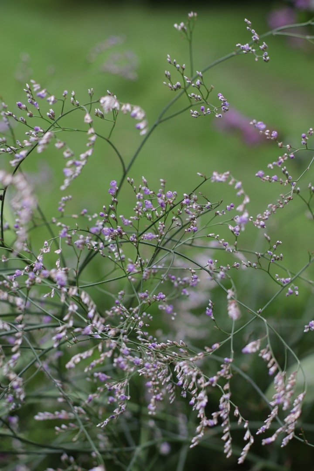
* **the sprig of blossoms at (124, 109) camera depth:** 53.4 cm
